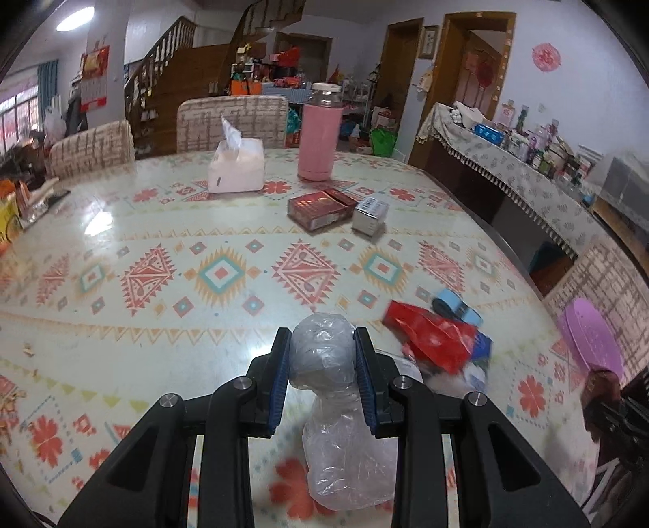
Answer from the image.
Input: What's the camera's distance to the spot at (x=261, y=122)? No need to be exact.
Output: Maybe 750 millimeters.
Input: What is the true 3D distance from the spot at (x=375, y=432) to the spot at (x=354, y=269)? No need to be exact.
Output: Best guess: 229 millimeters.
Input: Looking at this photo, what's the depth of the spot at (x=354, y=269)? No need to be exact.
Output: The camera is 287 millimeters from the spot at (x=354, y=269).
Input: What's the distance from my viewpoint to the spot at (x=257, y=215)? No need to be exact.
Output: Looks like 342 millimeters.
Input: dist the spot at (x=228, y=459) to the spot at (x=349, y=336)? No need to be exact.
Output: Roughly 81 millimeters.
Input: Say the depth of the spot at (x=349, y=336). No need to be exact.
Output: That's 116 millimeters.
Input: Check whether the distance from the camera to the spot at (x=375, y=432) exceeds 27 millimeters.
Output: Yep
